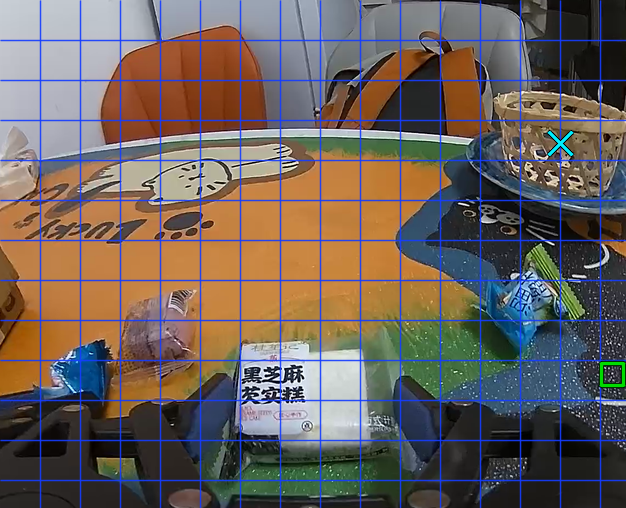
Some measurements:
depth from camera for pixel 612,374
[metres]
approximately 0.160 metres

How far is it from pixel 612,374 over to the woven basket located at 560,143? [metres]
approximately 0.159 metres

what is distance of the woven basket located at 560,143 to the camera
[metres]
approximately 0.238 metres

